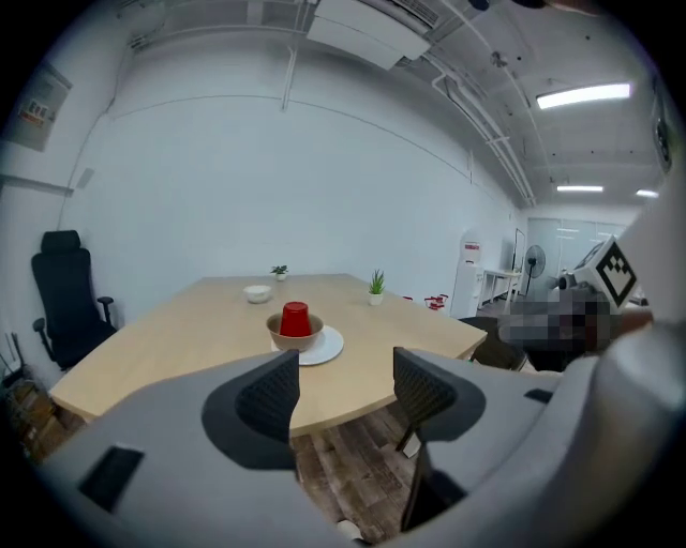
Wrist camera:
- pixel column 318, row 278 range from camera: 102.2 centimetres
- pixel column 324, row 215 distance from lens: 116.9 centimetres
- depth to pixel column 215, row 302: 49.9 centimetres
